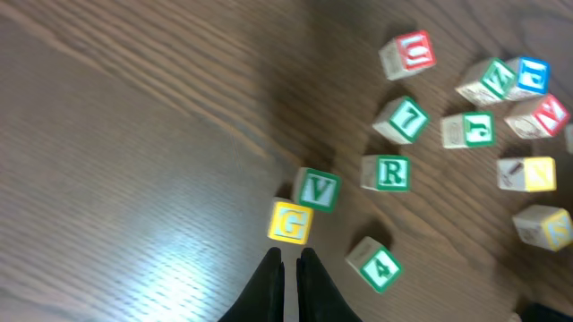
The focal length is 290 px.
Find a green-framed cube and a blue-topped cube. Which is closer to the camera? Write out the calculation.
Green-framed cube: pixel (317, 183), depth ≈ 23.5 cm
Blue-topped cube: pixel (532, 70), depth ≈ 26.4 cm
Compare the depths: 23.5 < 26.4
Closer: green-framed cube
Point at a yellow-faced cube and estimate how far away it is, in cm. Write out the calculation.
Location: (291, 217)
Edge pixels: (286, 242), (294, 203)
Apparent size = √((294 − 286)² + (242 − 203)²) = 40 px
Actual size ≈ 3.1 cm
Depth = focal length × actual size / apparent size = 290 × 3.1 / 40 = 22.5 cm
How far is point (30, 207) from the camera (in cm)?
23.3
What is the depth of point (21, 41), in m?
0.233
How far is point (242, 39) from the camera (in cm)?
25.8
